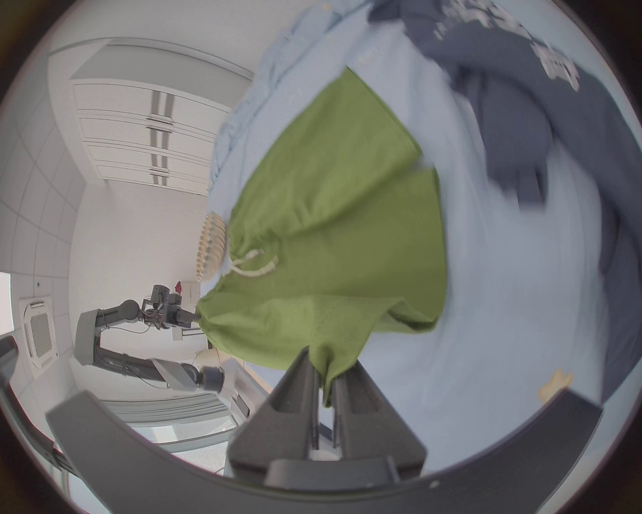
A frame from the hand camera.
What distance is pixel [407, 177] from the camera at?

Close to 14.0 centimeters.

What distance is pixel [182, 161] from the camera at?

Close to 136.0 centimeters.

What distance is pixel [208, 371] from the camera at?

Close to 41.0 centimeters.

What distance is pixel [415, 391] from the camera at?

Close to 12.4 centimeters.

